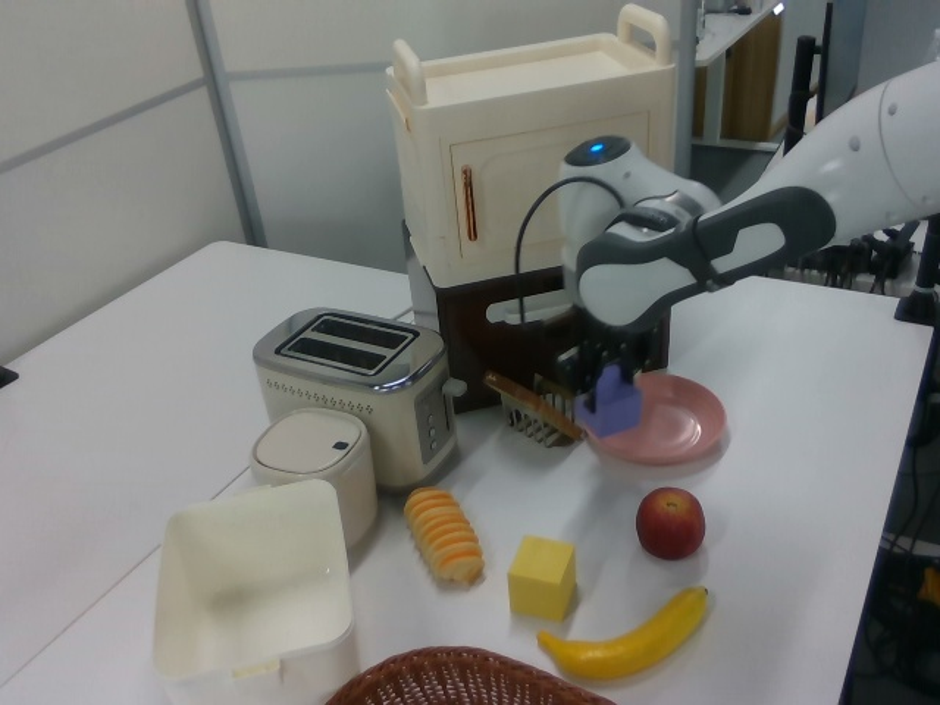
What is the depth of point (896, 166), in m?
0.66
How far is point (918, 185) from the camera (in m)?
0.66
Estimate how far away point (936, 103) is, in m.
0.63
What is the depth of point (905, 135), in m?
0.65
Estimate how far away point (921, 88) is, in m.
0.64
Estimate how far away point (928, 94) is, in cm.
63.5
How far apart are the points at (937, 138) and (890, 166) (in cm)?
3.8
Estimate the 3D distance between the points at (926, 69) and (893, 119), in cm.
4.3
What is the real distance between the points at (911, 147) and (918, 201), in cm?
4.6
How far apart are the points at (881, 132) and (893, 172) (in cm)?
3.0
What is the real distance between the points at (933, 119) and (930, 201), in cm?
6.5
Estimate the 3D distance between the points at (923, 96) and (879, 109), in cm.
3.4
